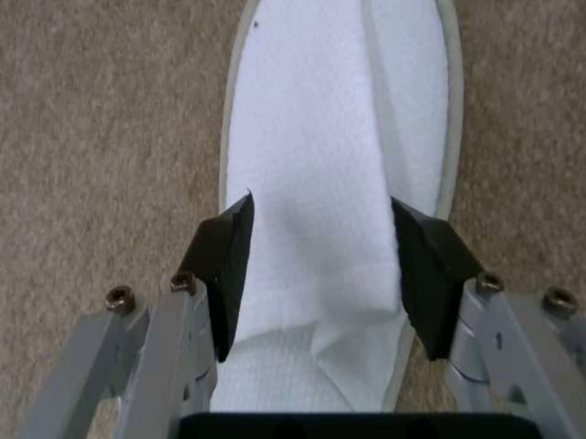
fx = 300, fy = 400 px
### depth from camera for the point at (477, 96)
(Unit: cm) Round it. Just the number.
12

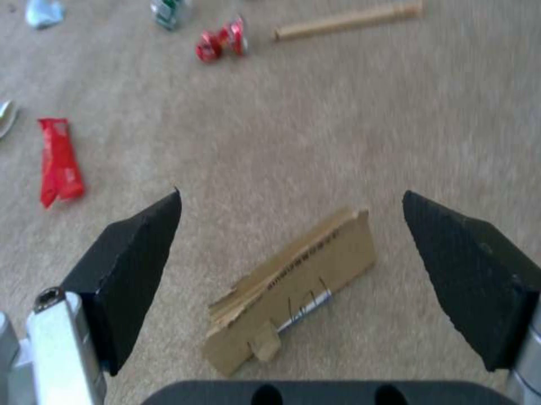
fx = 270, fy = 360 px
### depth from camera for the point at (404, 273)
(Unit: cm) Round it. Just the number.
29

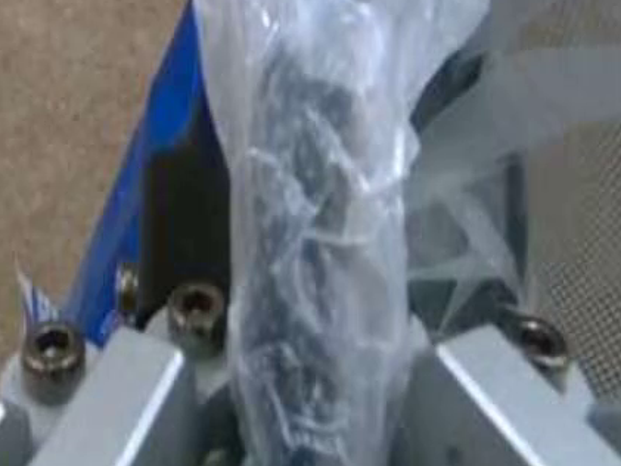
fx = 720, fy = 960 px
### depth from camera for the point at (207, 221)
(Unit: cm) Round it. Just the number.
11

